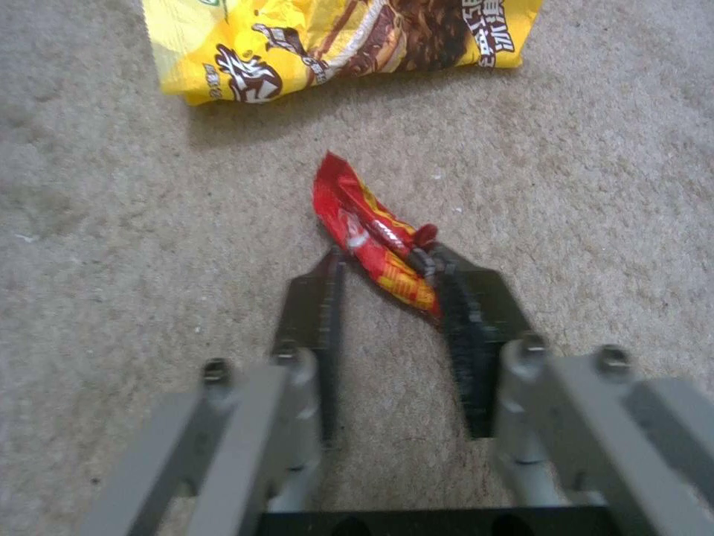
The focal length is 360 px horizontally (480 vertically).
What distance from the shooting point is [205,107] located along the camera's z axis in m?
0.149

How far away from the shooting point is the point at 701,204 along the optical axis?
0.184m

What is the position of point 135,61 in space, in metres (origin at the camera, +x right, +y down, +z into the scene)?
(-0.094, -0.066, 0.153)

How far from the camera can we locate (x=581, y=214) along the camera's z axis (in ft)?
0.538

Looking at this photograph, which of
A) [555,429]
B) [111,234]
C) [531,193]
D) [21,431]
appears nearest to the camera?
[555,429]

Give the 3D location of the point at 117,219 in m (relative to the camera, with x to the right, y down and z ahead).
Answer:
(-0.081, -0.012, 0.121)

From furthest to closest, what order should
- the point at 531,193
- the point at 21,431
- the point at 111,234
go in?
the point at 531,193, the point at 111,234, the point at 21,431

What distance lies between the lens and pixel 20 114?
0.131 m

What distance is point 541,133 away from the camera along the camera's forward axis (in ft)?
0.608

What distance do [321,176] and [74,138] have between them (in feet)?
0.300

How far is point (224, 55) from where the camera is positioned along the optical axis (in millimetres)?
136

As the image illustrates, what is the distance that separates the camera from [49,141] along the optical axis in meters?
0.128

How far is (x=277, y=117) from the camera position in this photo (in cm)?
15.5

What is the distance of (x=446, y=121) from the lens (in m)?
0.175

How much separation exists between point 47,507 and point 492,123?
19.8cm

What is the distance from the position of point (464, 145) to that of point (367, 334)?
0.090m

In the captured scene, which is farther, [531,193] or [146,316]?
[531,193]

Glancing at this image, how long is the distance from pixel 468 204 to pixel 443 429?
7.4 cm

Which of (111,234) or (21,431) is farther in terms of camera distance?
(111,234)

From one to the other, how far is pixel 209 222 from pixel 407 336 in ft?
0.248

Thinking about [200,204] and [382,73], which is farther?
[382,73]

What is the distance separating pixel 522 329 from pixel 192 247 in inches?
4.06

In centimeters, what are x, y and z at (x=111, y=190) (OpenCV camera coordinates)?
(-8.6, -2.0, 12.5)
